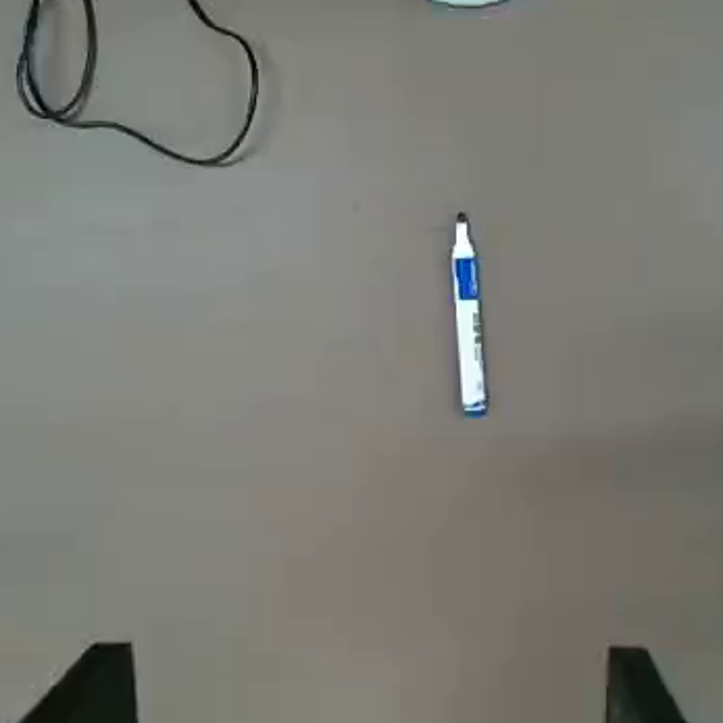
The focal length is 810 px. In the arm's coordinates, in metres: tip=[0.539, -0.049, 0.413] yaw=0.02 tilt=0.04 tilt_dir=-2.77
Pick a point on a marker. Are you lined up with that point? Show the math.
Marker: at (463, 251)
Spot straight below the gripper: (437, 387)
Gap right in the image: about 0.018 m
Gap up in the image: about 0.093 m
Image right, in the arm's axes = (cos(yaw), sin(yaw)) = (cos(0.02), sin(0.02)) = (1.000, 0.020)
Image up, in the arm's axes = (-sin(yaw), cos(yaw)) = (-0.020, 1.000)
Move = gap right * image right + gap up * image up = 0.018 * (1.000, 0.020) + 0.093 * (-0.020, 1.000) = (0.016, 0.093) m
New position = tip + move = (0.539, -0.049) + (0.016, 0.093) = (0.555, 0.044) m
Length of the move = sqrt(0.016^2 + 0.093^2) = 0.094 m
Lined up (within 0.02 m)? 0.094 >= 0.02, so no
